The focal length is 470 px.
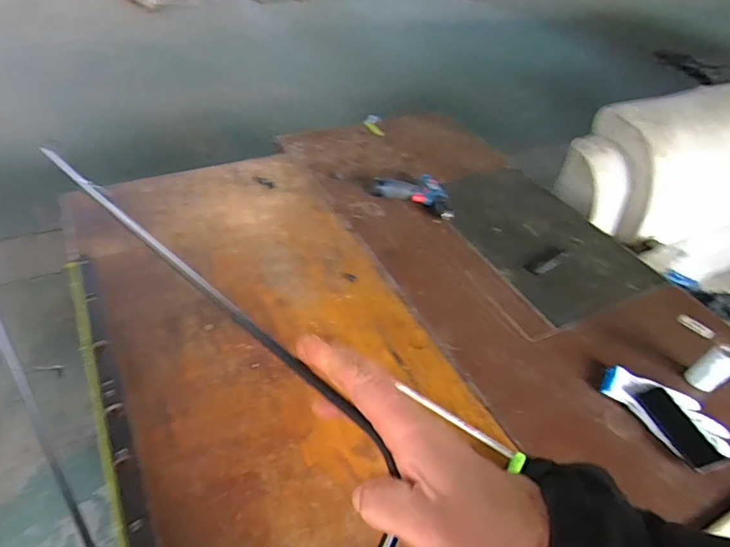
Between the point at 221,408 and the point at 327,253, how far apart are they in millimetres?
471

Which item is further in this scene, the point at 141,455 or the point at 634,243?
the point at 634,243

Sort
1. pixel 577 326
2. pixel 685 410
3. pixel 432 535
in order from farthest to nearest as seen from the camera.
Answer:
pixel 577 326 > pixel 685 410 > pixel 432 535

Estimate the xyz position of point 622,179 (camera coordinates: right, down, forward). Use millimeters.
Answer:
(820, -301, 1601)

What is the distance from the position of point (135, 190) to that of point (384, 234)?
2.164 ft

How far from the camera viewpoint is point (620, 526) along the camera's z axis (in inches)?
12.68

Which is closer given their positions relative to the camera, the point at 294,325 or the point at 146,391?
the point at 146,391

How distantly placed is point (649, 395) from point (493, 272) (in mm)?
411

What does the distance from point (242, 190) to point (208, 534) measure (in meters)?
0.86

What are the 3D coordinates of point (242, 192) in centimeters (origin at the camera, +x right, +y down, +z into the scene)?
(-33.6, -22.1, 127.3)

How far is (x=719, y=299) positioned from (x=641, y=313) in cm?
47.7

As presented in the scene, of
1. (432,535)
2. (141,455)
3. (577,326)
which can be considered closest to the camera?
(432,535)

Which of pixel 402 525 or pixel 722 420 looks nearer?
pixel 402 525

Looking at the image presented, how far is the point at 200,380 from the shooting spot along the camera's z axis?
86.9cm

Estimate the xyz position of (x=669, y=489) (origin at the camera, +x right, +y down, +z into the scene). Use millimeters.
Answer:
(520, 372, 866)

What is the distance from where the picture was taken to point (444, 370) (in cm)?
96.1

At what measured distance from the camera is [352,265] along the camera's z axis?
3.748 ft

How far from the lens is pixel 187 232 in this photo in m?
1.14

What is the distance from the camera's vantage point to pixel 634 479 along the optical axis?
0.88m

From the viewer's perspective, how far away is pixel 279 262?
110.7 centimetres

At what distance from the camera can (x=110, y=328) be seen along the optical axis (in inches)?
35.98

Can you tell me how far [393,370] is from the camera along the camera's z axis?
94.6 centimetres

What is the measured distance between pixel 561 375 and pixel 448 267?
349mm
